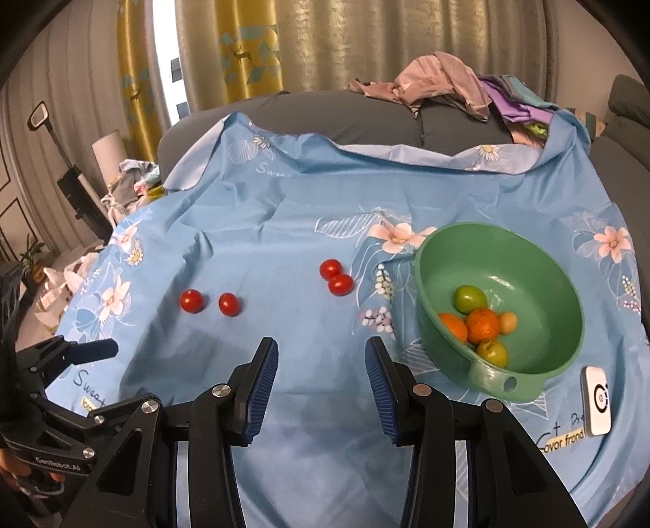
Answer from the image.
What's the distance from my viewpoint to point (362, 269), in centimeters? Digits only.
31.7

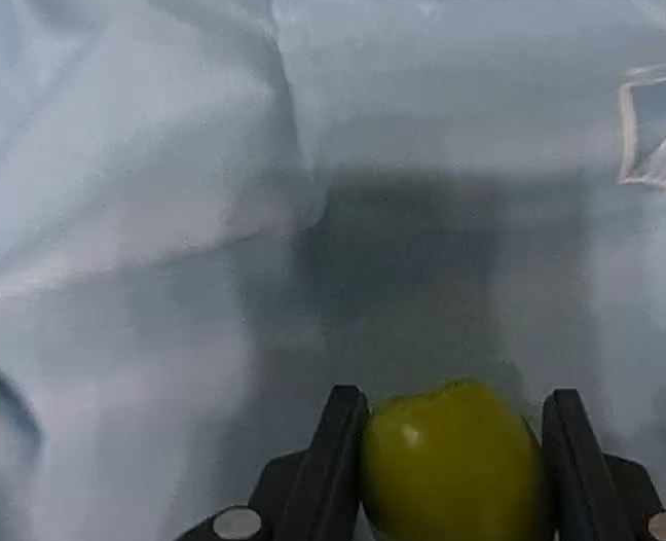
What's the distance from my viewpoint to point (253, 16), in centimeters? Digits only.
20.7

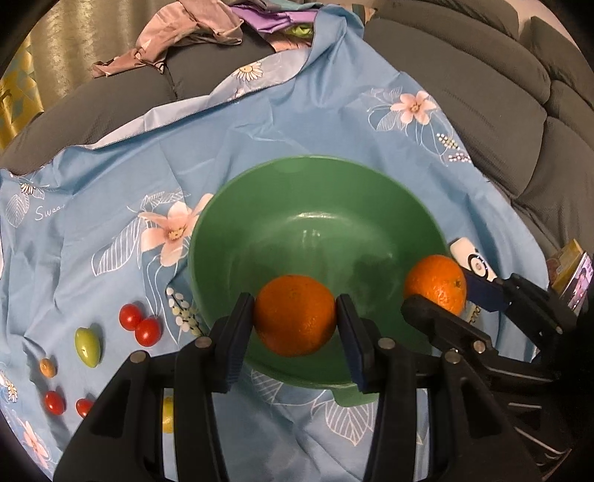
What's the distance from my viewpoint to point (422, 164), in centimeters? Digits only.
37.6

